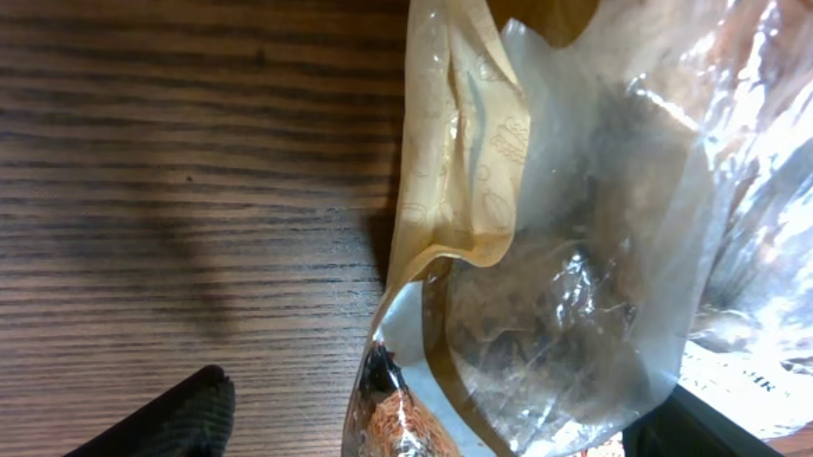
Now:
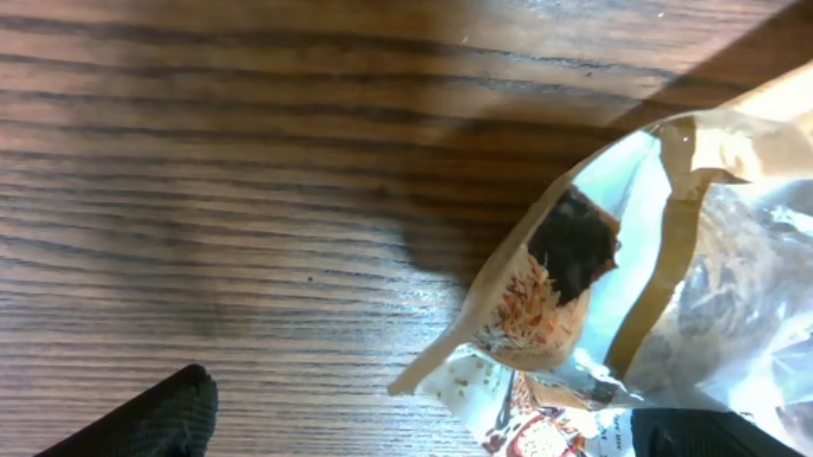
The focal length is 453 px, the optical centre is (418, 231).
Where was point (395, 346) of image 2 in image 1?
[305, 260]
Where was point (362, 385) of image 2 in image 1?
[273, 308]
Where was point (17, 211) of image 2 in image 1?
out of view
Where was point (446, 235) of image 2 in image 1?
[348, 118]
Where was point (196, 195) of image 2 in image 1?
[21, 71]
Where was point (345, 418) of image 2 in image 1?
[260, 347]
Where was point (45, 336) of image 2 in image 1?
out of view
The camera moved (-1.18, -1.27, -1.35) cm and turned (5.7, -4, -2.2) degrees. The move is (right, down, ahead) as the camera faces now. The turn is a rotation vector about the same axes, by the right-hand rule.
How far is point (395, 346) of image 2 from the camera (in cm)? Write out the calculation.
Match in image 1: (305, 260)
Lens distortion: small
Without the rotation = (305, 260) rotated by (-5.7, 4, 2.2) degrees = (335, 301)
Disparity in x = 335 - 395 = -60 px
Pixels from centre = 335 - 418 = -83 px
Depth = (focal length · move right - pixels from centre · move ahead) / disparity = (453 · (-1.18) - (-83) · (-1.35)) / (-60) = (-534.54 - 112.05) / (-60) = -646.59 / (-60) = 10.8 cm
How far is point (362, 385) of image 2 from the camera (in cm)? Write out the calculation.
Match in image 1: (273, 308)
Lens distortion: small
Without the rotation = (273, 308) rotated by (-5.7, 4, 2.2) degrees = (301, 348)
Disparity in x = 301 - 362 = -61 px
Pixels from centre = 301 - 418 = -117 px
Depth = (focal length · move right - pixels from centre · move ahead) / disparity = (453 · (-1.18) - (-117) · (-1.35)) / (-61) = (-534.54 - 157.95) / (-61) = -692.49 / (-61) = 11.4 cm
